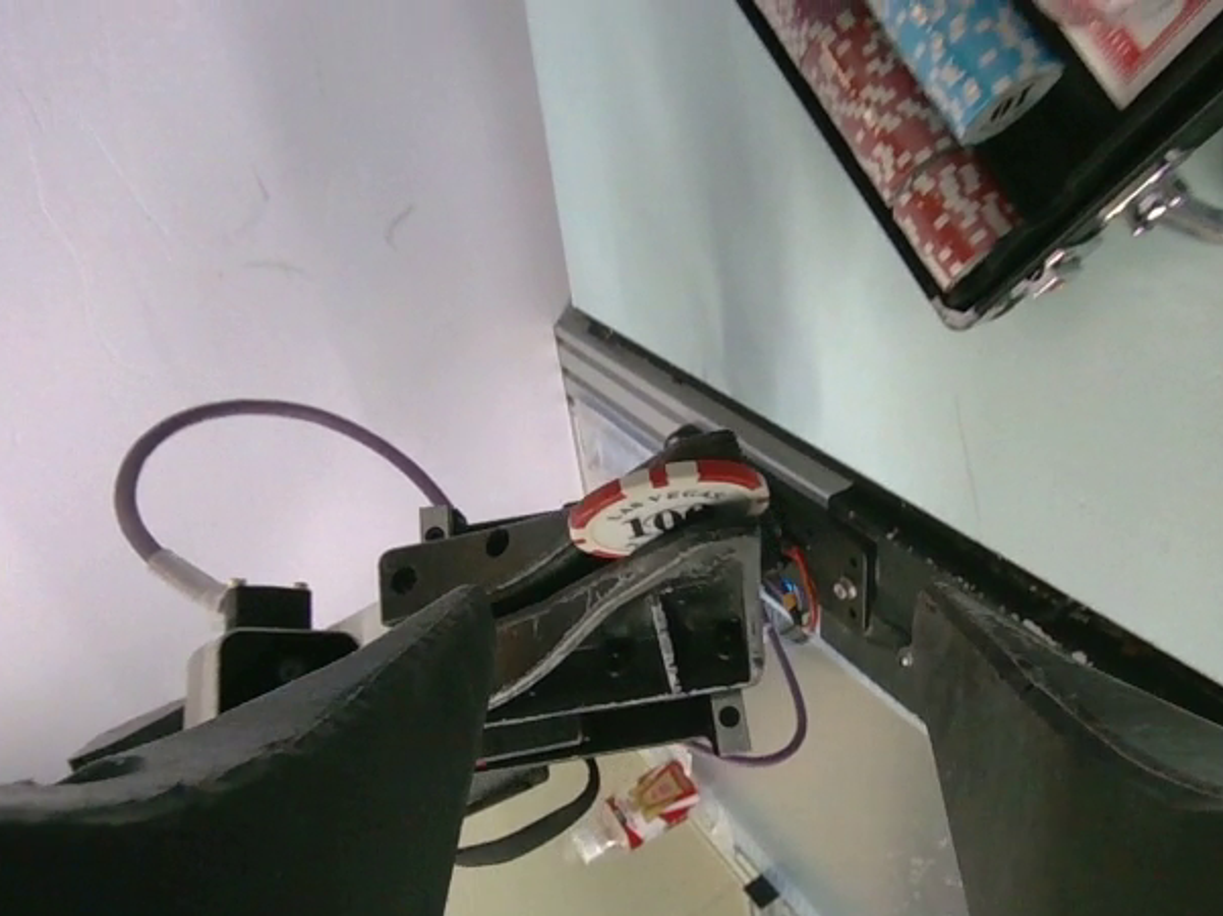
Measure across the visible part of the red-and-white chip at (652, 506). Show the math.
Real size ≈ 4.1 cm
Endpoints: (571, 532), (757, 473)
Size in pixels = √((757 − 571)² + (532 − 473)²) = 195 px
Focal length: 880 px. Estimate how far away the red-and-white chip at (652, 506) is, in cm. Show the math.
Distance = focal length × real size / size in pixels = 880 × 4.1 / 195 = 18.5 cm
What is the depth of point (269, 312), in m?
0.653
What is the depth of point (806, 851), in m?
0.769
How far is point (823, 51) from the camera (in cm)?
33.7
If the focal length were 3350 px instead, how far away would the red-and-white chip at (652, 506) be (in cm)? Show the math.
Distance = focal length × real size / size in pixels = 3350 × 4.1 / 195 = 70.4 cm
